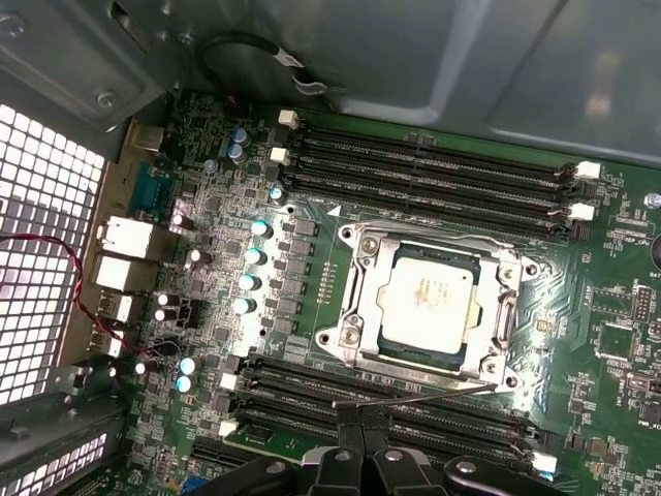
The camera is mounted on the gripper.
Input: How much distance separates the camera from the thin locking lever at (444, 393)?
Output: Around 20.0 centimeters.
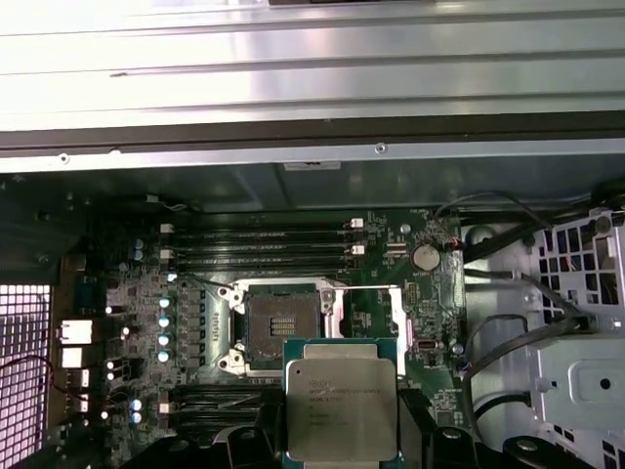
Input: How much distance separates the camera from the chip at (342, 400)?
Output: Around 14.8 centimeters.
